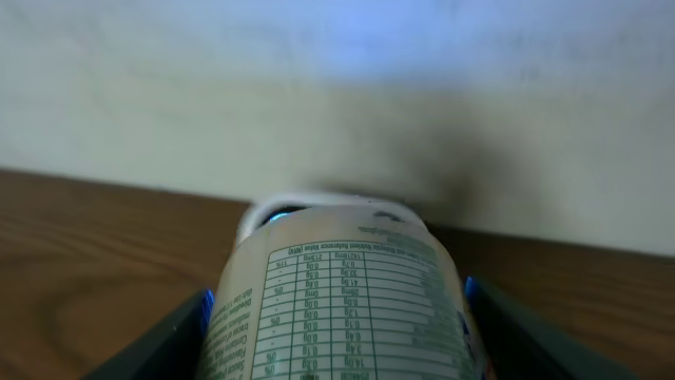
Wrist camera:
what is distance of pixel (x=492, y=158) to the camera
Approximately 16.5 centimetres.
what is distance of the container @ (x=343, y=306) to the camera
Approximately 6.6 centimetres.
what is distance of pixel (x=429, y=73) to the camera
Approximately 13.7 centimetres.
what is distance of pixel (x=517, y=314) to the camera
Approximately 7.3 centimetres.
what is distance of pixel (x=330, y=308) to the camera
Approximately 6.5 centimetres.
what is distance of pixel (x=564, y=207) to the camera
Approximately 18.0 centimetres.
